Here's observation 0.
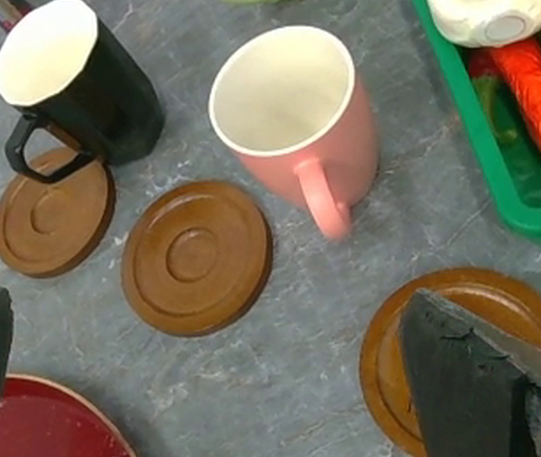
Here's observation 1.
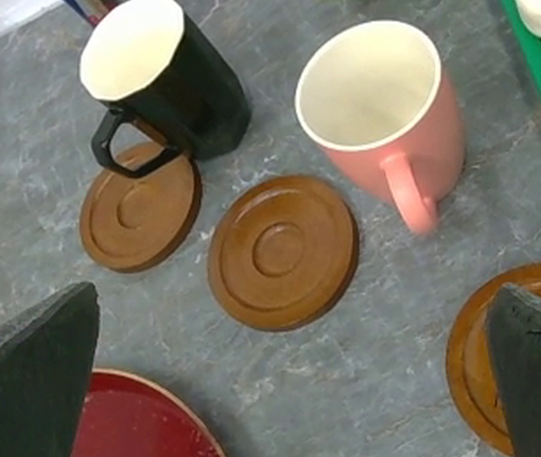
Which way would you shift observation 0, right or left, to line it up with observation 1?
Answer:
Right
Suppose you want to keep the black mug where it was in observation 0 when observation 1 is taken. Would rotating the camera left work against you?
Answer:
Yes
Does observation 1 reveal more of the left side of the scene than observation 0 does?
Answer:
Yes
